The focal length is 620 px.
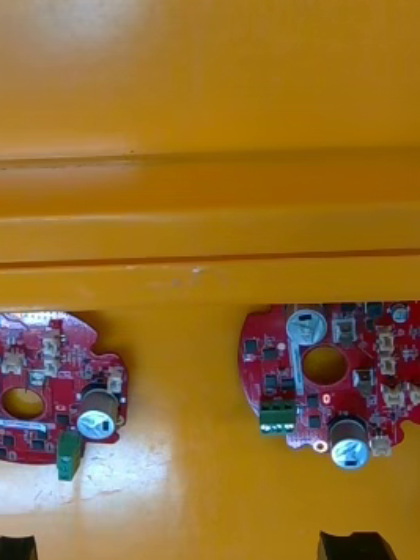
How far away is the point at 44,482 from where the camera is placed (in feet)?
0.975

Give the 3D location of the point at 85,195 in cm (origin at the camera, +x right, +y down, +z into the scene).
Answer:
(-4.1, -2.7, 20.0)

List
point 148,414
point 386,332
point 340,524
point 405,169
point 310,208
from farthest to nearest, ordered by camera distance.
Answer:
point 340,524, point 148,414, point 386,332, point 405,169, point 310,208

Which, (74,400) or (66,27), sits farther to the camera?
(74,400)

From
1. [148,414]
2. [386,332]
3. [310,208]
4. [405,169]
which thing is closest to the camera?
[310,208]

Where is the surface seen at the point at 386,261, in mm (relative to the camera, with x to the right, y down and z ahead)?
(54, -6, 192)

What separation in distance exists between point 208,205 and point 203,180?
2.9 centimetres

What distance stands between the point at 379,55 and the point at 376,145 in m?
0.033

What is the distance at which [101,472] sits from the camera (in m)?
0.296

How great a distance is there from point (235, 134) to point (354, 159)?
4.6 centimetres

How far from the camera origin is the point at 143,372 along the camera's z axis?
0.276 metres

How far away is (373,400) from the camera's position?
0.894 ft

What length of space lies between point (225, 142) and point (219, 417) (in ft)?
0.413

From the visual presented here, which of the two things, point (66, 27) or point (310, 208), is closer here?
point (310, 208)

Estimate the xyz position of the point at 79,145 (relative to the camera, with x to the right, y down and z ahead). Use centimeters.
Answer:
(-5.1, -5.3, 23.8)

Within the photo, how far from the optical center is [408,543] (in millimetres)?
319

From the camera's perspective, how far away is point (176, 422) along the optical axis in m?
0.287

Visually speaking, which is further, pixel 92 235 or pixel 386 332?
pixel 386 332

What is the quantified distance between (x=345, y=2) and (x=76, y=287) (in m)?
0.141

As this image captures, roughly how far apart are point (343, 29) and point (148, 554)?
10.29 inches

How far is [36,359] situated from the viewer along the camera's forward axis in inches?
10.14

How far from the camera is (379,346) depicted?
10.29 inches

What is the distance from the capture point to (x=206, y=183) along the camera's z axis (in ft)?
0.689
